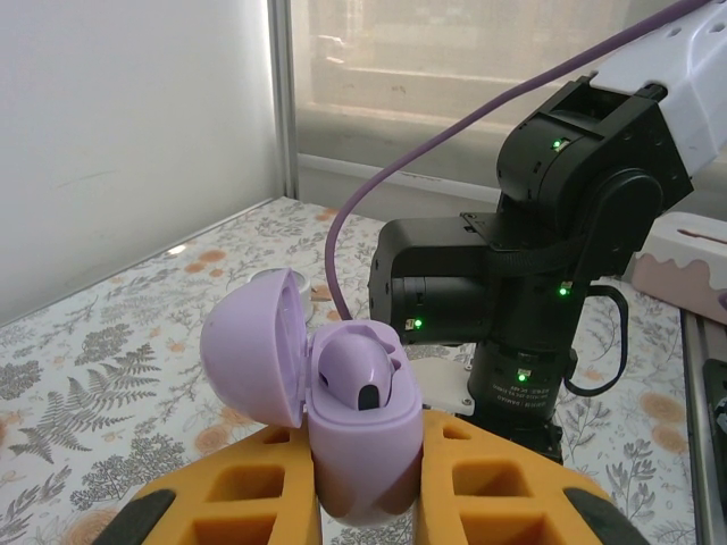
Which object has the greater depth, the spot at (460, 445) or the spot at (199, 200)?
The spot at (199, 200).
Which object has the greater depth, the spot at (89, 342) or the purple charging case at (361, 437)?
The spot at (89, 342).
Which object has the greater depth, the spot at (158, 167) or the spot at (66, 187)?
The spot at (158, 167).
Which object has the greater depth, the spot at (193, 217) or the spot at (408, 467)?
The spot at (193, 217).
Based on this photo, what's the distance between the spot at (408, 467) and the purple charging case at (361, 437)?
10 mm.
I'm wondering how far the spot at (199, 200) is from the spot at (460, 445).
822 mm.
